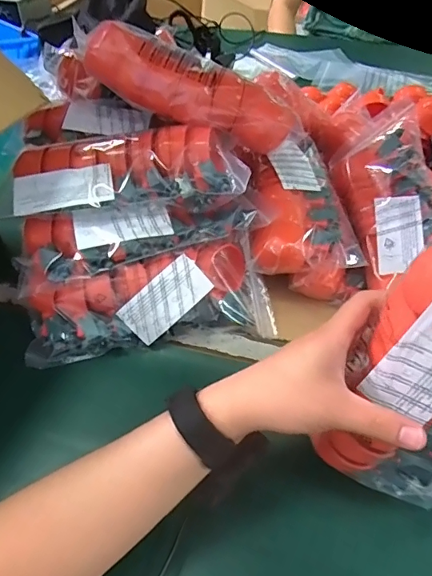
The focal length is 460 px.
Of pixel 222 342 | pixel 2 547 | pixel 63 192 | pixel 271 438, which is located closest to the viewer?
pixel 2 547

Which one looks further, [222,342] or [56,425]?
[222,342]

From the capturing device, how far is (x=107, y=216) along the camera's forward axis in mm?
492

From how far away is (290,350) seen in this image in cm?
34.4

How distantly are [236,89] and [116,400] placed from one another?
13.96 inches

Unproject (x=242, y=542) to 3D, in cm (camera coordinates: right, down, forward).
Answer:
(2.2, 21.4, 39.0)

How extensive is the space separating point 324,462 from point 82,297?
293 mm

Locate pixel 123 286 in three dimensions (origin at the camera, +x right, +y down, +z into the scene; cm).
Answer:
(-9.8, -0.1, 49.0)

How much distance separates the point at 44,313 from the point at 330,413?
0.33 meters

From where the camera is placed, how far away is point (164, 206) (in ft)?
1.66

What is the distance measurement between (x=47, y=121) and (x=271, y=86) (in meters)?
0.28

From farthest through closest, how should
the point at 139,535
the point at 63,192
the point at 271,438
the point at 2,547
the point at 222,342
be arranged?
the point at 222,342 > the point at 63,192 > the point at 271,438 > the point at 139,535 > the point at 2,547

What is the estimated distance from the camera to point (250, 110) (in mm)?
497

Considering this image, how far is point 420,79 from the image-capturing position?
3.256 ft

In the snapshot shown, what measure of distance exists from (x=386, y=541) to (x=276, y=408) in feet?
0.59

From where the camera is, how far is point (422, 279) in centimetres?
31.1

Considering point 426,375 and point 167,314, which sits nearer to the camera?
point 426,375

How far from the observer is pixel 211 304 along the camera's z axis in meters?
0.53

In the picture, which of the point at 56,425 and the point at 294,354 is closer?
the point at 294,354

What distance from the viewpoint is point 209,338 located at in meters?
0.53

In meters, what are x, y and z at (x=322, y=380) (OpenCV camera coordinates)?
(0.074, 0.064, 0.319)

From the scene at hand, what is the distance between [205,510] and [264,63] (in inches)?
36.76

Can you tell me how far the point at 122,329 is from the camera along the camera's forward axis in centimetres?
50.0
